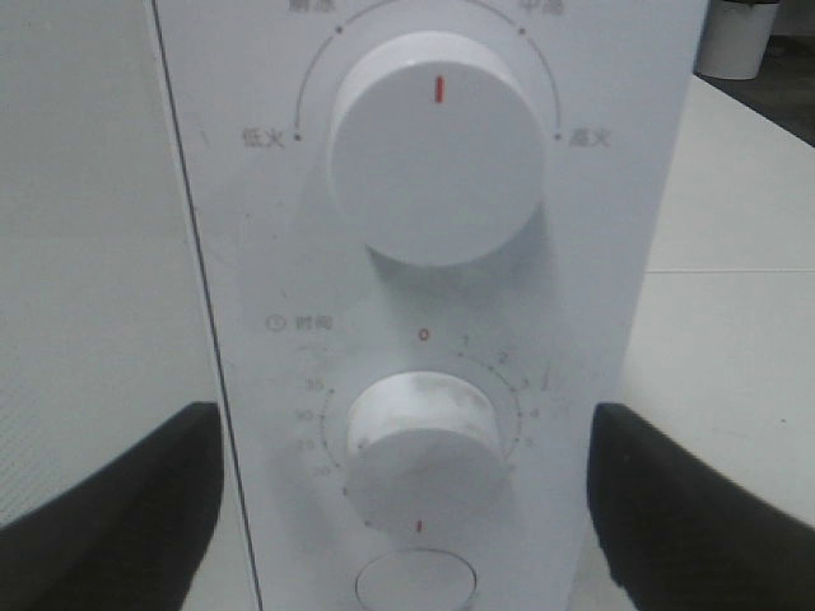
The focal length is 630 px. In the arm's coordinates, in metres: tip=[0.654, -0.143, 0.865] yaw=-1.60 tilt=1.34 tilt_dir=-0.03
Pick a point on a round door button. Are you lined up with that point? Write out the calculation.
Round door button: at (417, 584)
Spot straight below the gripper: below the picture
Offset right in the picture ≈ 0.007 m
Offset up in the picture ≈ 0.024 m
Picture right, in the arm's axes = (cos(yaw), sin(yaw)) = (cos(-1.60), sin(-1.60)) = (-0.029, -1.000)
Picture up, in the arm's axes = (-sin(yaw), cos(yaw)) = (1.000, -0.029)
Move = offset right × picture right + offset up × picture up = 0.007 × (-0.029, -1.000) + 0.024 × (1.000, -0.029) = (0.024, -0.008) m
New position = tip + move = (0.654, -0.143) + (0.024, -0.008) = (0.678, -0.151) m
Distance to move = √(0.024² + (-0.008)²) = 0.025 m
Lined up (within 0.02 m)? 0.025 ≥ 0.02, so no
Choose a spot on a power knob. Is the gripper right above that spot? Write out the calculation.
Power knob: at (436, 152)
Spot straight below the gripper: below the picture
Offset right in the picture ≈ 0.002 m
Offset up in the picture ≈ 0.015 m
Picture right, in the arm's axes = (cos(yaw), sin(yaw)) = (cos(-1.60), sin(-1.60)) = (-0.029, -1.000)
Picture up, in the arm's axes = (-sin(yaw), cos(yaw)) = (1.000, -0.029)
Move = offset right × picture right + offset up × picture up = 0.002 × (-0.029, -1.000) + 0.015 × (1.000, -0.029) = (0.015, -0.002) m
New position = tip + move = (0.654, -0.143) + (0.015, -0.002) = (0.669, -0.145) m
Distance to move = √(0.015² + (-0.002)²) = 0.015 m
Lined up (within 0.02 m)? 0.015 < 0.02, so yes
